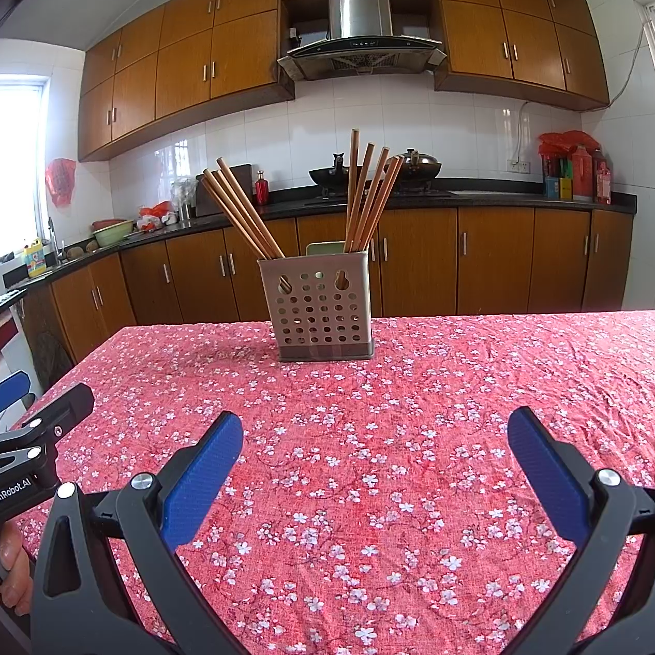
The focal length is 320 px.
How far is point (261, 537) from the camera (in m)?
0.182
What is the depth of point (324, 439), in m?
0.282
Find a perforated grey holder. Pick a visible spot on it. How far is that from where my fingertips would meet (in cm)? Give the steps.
Where the fingertips would meet: pixel (378, 408), depth ≈ 12.9 cm
Perforated grey holder: pixel (320, 321), depth ≈ 39.1 cm
Ahead = object depth − fingertip depth = 39.1 − 12.9 = 26.2 cm
Right of the fingertips ≈ -7.0 cm
Down from the fingertips ≈ -3.5 cm
Straight-line distance = √(ahead² + right² + down²) = √(26.2² + (-7.0)² + (-3.5)²) = 27.3 cm
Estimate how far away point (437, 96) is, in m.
1.615
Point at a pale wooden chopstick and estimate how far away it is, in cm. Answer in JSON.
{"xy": [349, 237], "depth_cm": 34.0}
